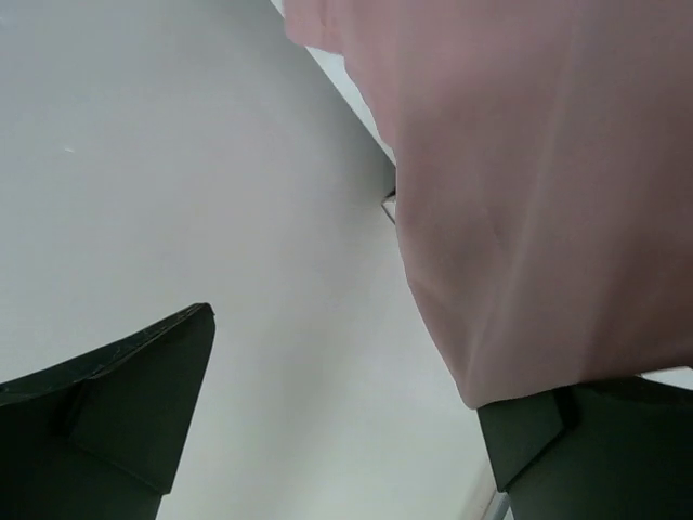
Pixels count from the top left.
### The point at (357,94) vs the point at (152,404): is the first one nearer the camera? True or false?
False

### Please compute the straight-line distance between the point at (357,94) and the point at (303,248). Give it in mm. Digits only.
111

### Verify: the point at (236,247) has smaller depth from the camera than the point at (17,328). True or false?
False

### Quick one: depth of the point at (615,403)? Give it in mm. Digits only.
64

